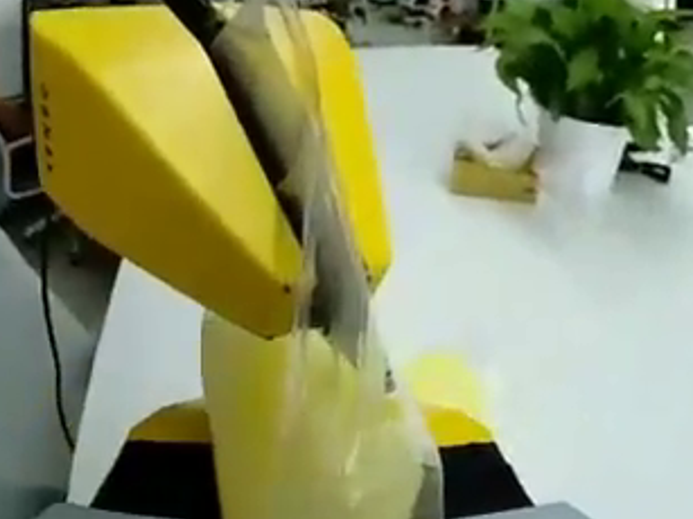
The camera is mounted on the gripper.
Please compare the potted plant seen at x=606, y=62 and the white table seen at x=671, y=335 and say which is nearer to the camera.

white table

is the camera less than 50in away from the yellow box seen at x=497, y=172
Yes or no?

yes

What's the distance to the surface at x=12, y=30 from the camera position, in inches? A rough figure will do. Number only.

2

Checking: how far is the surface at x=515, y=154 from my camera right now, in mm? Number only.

654

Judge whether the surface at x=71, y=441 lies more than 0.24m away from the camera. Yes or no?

yes

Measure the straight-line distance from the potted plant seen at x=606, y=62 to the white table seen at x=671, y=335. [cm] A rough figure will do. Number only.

35

